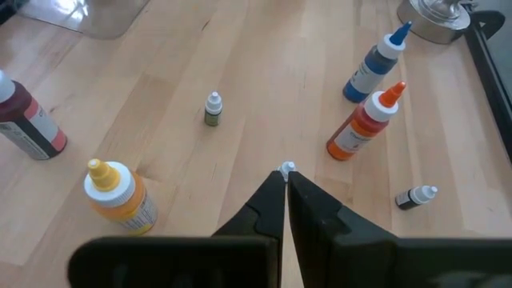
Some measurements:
Which side of centre, left or right, is the only one the tiny dark food coloring bottle at (414, 197) is present in?
Right.
To fix the centring error on the tiny dark food coloring bottle at (414, 197), should the camera be rotated left or right?
Right.
